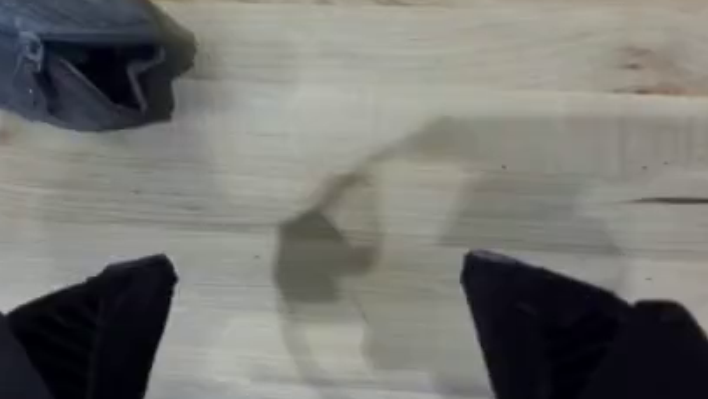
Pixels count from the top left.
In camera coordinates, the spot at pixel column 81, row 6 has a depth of 0.32 m.
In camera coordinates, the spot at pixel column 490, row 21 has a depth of 0.37 m.
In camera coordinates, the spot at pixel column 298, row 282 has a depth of 0.38 m.
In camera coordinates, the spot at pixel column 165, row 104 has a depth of 0.38 m.
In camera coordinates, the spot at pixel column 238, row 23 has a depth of 0.38 m.
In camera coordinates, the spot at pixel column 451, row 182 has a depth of 0.37 m.
